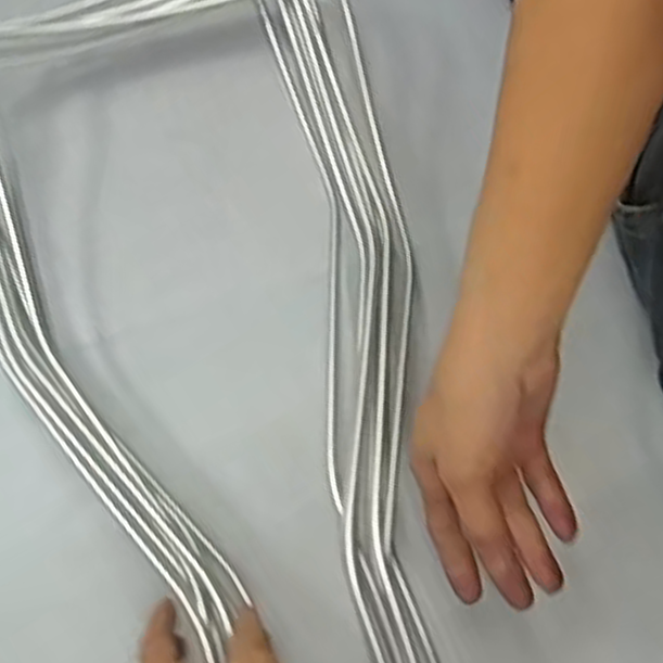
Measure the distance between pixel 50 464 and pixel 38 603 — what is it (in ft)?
0.260

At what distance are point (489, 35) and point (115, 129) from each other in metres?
0.266

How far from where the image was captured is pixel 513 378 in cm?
36.2

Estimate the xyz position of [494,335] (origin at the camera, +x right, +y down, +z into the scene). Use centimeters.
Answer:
(6.8, 0.2, 36.0)

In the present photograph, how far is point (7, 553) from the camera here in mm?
502

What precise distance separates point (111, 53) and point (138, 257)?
15.2 cm

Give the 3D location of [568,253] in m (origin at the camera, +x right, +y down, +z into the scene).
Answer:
(0.098, -0.033, 0.356)

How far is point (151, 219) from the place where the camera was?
0.560m

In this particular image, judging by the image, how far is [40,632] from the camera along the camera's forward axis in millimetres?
487

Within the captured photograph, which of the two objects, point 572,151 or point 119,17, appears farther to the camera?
point 119,17

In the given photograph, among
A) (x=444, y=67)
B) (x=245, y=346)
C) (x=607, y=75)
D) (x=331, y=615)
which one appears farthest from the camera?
(x=444, y=67)

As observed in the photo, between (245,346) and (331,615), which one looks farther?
(245,346)

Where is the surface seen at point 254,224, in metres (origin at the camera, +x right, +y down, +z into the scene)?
(-0.050, -0.070, 0.555)

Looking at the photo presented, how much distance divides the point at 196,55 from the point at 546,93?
32.2cm

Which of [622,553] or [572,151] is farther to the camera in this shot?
[622,553]

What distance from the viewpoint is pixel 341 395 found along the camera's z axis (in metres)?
0.500

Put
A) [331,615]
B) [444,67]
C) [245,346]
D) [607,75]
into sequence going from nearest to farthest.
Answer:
1. [607,75]
2. [331,615]
3. [245,346]
4. [444,67]

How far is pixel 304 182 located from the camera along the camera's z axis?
55.7 cm

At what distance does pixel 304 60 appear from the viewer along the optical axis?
55.5cm

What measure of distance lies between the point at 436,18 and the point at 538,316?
0.328m

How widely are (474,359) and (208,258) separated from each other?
24.0 centimetres

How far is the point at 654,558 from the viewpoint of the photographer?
0.487m

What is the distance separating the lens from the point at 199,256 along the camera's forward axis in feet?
1.803
